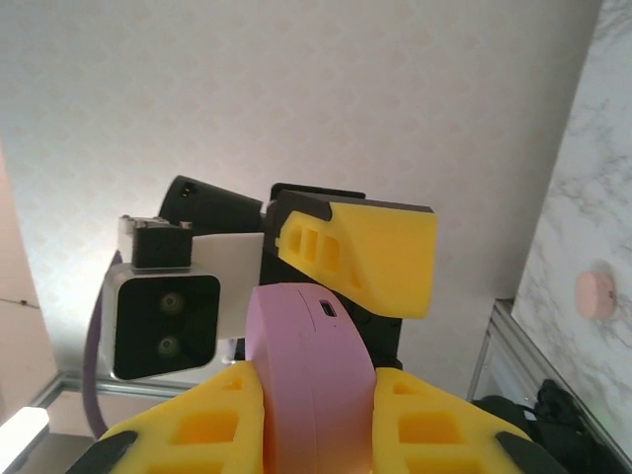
[request] Between pixel [330, 58] and pixel [202, 373], which is at greater depth?
[reply] Pixel [202, 373]
[request] Between pixel [94, 116] and pixel [281, 367], which is at greater depth?
[reply] Pixel [94, 116]
[request] Between pixel [355, 104] and pixel [373, 276], which is at greater depth?
[reply] Pixel [355, 104]
[request] depth from camera for pixel [79, 62]
In millimeters, please.
[reply] Approx. 628mm
[request] How far does pixel [281, 367] sit from pixel [202, 373] in millimeters?
[reply] Approx. 860mm
